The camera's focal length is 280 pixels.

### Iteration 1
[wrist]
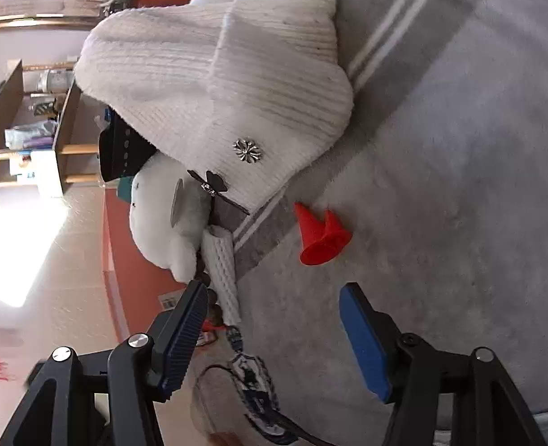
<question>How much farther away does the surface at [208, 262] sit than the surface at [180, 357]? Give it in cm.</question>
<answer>23.5</answer>
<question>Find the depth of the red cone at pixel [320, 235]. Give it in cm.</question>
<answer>16.5</answer>
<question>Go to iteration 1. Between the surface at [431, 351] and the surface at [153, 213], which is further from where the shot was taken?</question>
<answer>surface at [153, 213]</answer>
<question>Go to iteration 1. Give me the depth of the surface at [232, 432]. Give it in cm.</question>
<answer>38.1</answer>

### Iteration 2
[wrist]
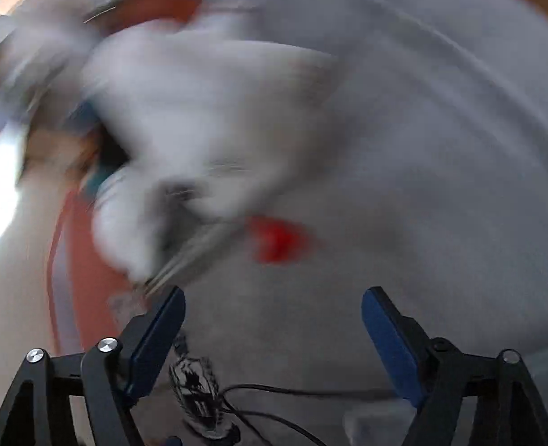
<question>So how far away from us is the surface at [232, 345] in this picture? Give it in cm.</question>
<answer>27.1</answer>
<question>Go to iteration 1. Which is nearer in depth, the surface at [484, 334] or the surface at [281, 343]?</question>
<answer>surface at [484, 334]</answer>
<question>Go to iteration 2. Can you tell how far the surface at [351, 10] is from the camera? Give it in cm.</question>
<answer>19.0</answer>
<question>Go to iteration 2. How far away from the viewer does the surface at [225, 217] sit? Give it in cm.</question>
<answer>27.5</answer>
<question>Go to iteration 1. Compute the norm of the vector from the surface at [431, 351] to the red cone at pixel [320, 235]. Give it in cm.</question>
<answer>10.2</answer>
